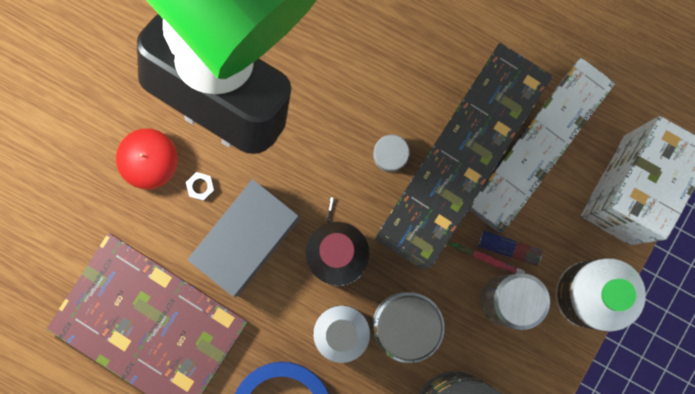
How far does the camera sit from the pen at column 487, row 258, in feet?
4.5
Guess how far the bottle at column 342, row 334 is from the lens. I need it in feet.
4.0
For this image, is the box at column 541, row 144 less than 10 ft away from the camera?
yep
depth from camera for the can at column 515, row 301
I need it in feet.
4.0
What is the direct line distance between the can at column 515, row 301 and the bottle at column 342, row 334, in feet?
0.5
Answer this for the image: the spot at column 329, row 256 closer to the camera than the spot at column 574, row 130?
yep
